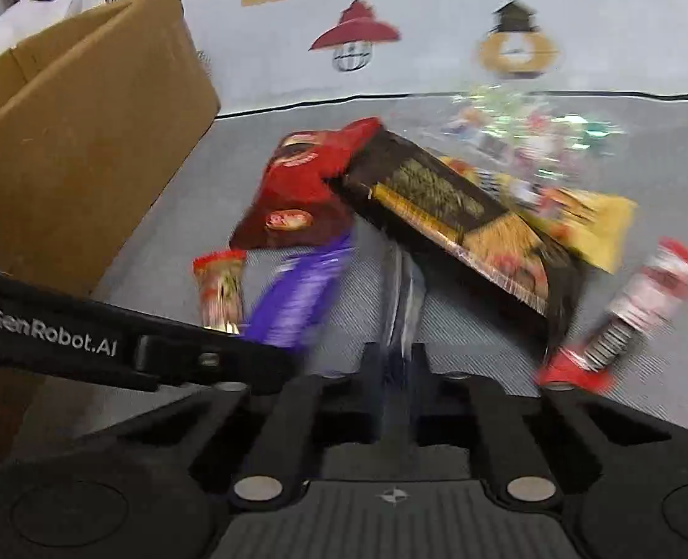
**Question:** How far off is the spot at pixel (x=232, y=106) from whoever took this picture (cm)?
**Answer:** 38.0 cm.

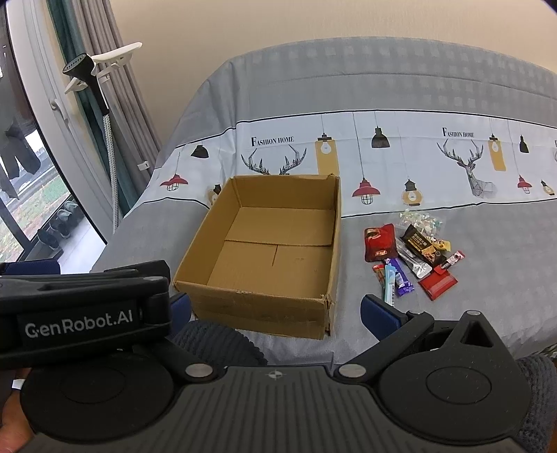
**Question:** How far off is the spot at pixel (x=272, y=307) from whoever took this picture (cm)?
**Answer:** 41.4 cm.

